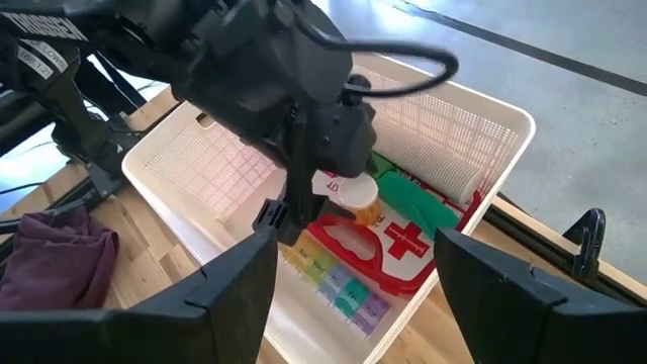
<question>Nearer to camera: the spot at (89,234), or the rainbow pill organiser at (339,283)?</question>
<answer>rainbow pill organiser at (339,283)</answer>
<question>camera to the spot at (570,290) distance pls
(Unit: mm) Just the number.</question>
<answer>64</answer>
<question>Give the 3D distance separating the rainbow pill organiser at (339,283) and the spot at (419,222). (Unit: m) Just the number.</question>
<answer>0.151</answer>
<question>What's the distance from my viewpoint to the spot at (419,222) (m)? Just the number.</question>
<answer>0.396</answer>
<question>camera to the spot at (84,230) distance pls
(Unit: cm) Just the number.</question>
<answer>60.2</answer>
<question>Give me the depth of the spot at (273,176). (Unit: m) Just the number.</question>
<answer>0.594</answer>
